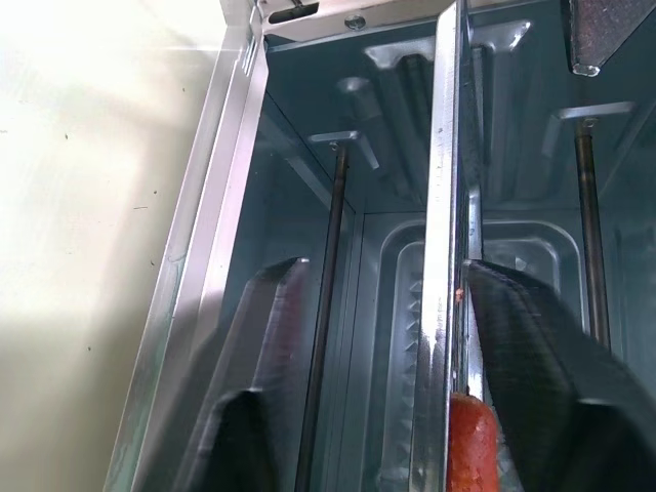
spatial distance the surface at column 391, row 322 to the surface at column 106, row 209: 19.8 centimetres
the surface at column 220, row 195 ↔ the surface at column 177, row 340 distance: 4.2 centimetres
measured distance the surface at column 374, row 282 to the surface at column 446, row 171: 19.5 centimetres
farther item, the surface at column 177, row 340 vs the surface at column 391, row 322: the surface at column 391, row 322
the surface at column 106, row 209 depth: 13.3 centimetres
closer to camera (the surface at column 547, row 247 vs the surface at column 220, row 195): the surface at column 220, row 195
